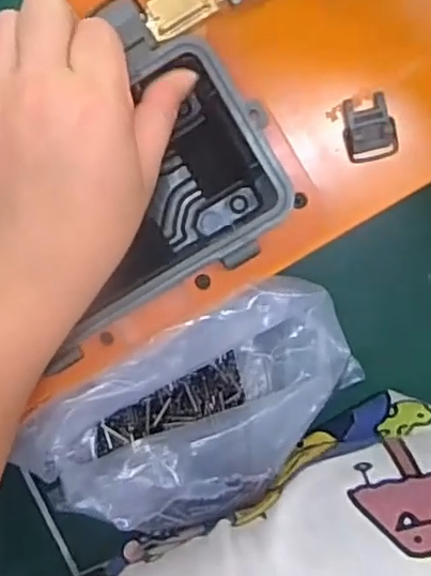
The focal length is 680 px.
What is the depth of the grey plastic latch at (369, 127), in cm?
34.7
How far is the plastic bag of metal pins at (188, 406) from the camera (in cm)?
37.5
